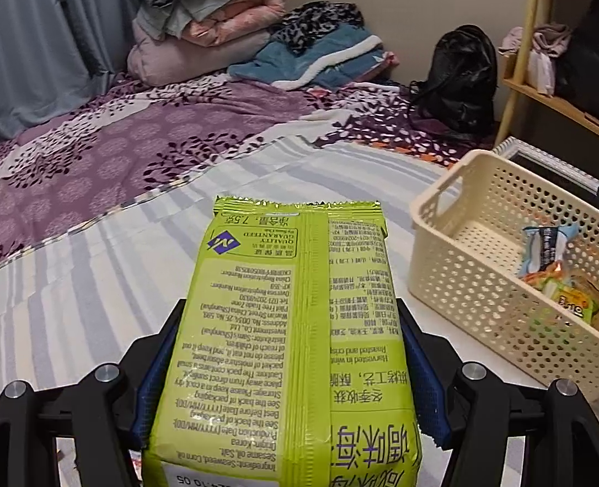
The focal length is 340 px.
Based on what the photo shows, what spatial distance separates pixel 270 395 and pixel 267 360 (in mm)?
10

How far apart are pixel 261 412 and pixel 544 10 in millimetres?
1083

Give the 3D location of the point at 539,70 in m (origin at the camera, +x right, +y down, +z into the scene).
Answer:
(0.549, -0.374, 0.551)

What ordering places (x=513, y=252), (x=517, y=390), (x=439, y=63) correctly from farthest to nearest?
(x=439, y=63), (x=513, y=252), (x=517, y=390)

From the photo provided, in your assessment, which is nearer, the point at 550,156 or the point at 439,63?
the point at 550,156

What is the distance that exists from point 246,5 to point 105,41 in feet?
2.039

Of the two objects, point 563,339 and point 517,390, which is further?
point 563,339

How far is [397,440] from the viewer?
0.071m

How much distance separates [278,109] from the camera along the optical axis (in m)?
0.945

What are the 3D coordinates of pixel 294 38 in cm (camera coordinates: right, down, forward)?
(-1.4, -74.5, 107.9)

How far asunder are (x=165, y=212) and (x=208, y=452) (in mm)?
594

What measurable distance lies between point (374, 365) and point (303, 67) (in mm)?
1204

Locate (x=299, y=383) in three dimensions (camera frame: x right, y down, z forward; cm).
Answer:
(0.0, 3.6, 8.2)

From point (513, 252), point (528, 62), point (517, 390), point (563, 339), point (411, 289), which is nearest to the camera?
point (517, 390)

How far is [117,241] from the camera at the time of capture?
1.779 ft

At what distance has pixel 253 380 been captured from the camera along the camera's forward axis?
83 millimetres

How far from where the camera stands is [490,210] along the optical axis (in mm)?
402

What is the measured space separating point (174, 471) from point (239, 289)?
0.057m

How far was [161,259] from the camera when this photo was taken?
422 mm

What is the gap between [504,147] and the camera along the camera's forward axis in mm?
624

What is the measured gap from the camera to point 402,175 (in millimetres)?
525

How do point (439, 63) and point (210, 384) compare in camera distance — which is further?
point (439, 63)

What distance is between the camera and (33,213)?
2.019 ft
